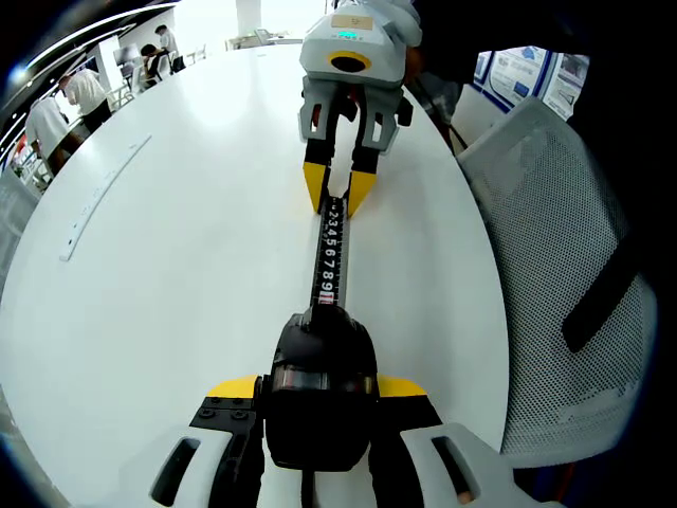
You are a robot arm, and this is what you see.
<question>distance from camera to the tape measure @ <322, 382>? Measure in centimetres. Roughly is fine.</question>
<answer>7</answer>
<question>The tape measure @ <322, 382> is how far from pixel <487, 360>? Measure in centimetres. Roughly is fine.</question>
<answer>18</answer>
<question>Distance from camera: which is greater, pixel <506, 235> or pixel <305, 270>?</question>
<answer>pixel <506, 235></answer>
